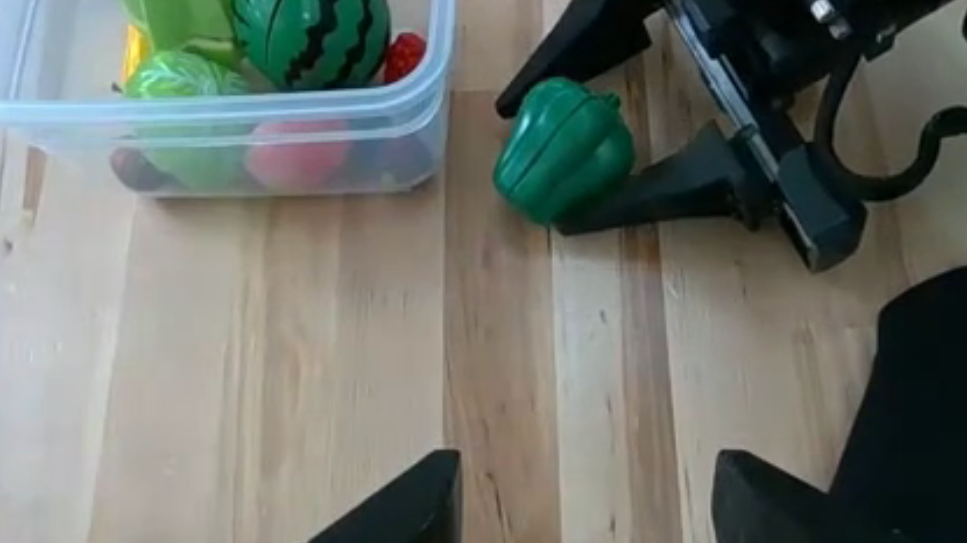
For alignment with the striped melon near (308,10), what lateral step should the arm take?
A. left 9.5cm B. right 9.5cm
Answer: A.
Compared with the jaws, is the tupperware near (64,131) on the left or the right?
A. left B. right
Answer: A.
Up or down from the gripper's aim in the wrist cam: how far to the tupperware near (64,131)?
A. up 4.1cm B. down 4.1cm
Answer: A.
In the tool frame, what's the up-or-down component of the offset to the striped melon near (308,10) from the tool axis?
A. up 8.2cm B. down 8.2cm
Answer: A.
How far forward must the end effector still travel before its fingertips come level with the striped melon near (308,10)?
A. 9.8cm B. 21.0cm
Answer: B.
